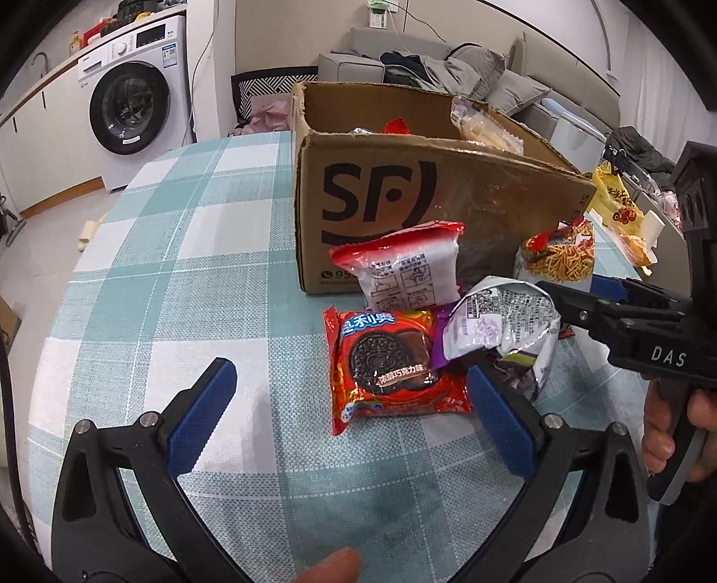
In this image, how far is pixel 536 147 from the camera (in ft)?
0.70

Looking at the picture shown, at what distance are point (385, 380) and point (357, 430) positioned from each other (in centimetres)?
4.1

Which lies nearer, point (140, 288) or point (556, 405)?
point (556, 405)

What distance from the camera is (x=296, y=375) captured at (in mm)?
171

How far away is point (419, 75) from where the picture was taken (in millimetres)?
1221

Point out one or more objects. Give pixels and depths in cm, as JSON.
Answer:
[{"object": "checked tablecloth", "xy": [188, 287], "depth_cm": 20.9}, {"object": "red-white packet", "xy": [408, 269], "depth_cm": 15.6}, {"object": "silver-purple packet", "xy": [502, 327], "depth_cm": 12.8}, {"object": "Oreo pack", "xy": [390, 358], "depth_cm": 15.0}, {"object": "SF cardboard box", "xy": [403, 197], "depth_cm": 15.1}]

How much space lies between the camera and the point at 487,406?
3.41 inches

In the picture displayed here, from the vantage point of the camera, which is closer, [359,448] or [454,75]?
[359,448]

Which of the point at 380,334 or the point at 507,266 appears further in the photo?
the point at 507,266

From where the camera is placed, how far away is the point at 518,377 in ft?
0.41

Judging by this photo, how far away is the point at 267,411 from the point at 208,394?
8.0 cm

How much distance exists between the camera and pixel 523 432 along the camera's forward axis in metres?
0.06

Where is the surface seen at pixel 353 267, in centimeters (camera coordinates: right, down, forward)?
(0.2, -0.8, 16.3)

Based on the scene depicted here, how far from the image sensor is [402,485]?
12.8cm

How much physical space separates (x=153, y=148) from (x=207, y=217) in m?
1.54

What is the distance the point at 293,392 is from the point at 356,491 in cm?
7.4

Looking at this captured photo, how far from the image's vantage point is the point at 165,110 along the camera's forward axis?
102.0cm

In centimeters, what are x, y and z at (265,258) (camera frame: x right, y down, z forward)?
(-7.6, -2.1, 23.7)
